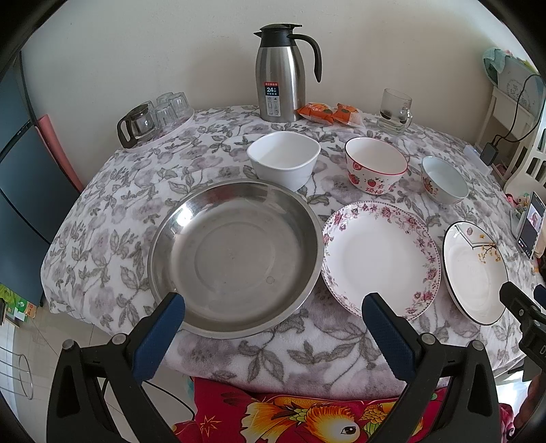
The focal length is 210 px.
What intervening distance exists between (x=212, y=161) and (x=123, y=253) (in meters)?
0.255

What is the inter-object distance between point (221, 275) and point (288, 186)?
0.560 ft

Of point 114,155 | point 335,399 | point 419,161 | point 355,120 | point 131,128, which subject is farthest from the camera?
point 114,155

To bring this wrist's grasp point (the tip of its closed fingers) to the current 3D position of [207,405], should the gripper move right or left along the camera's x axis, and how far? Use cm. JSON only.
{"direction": "left", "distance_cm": 5.9}

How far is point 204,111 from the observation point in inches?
23.83

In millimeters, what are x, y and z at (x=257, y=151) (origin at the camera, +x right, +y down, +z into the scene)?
(-26, -144, 343)

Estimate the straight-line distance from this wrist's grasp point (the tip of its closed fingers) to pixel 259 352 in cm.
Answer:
12.7

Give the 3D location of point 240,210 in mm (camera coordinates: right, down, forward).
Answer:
(-51, -38, 330)

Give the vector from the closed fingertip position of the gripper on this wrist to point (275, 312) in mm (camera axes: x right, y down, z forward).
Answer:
(4, 51, 89)

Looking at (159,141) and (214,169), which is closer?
(214,169)

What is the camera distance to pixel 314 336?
217 mm

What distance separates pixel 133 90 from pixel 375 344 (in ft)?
3.398

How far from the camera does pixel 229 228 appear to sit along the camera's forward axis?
0.313 meters

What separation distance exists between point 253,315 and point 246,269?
63 millimetres

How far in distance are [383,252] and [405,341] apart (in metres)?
0.229

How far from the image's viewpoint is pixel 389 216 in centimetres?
28.4

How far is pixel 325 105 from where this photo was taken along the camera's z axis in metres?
0.469

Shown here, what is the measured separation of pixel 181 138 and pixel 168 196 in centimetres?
24.3

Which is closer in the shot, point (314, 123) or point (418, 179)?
point (418, 179)

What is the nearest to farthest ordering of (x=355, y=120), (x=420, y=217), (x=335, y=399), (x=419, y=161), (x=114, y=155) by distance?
(x=335, y=399)
(x=420, y=217)
(x=419, y=161)
(x=355, y=120)
(x=114, y=155)

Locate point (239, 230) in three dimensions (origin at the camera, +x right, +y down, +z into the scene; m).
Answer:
(-0.048, -0.006, 0.309)

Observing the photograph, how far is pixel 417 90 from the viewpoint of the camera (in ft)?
1.407

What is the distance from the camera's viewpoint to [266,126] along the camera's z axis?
1.600ft

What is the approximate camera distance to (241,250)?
0.289 m

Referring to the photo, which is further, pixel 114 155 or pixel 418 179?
pixel 114 155

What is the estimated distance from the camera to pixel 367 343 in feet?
0.667

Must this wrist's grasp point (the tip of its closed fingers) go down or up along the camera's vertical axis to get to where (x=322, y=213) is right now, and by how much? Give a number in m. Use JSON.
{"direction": "up", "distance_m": 0.067}
